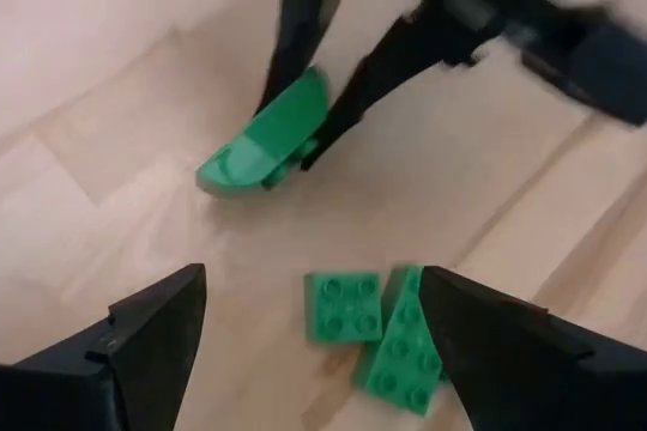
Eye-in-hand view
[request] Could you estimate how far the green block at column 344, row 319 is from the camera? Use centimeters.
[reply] About 17.5 cm
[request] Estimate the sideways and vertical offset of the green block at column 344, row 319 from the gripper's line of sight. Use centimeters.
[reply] Right: 2.1 cm and down: 4.6 cm
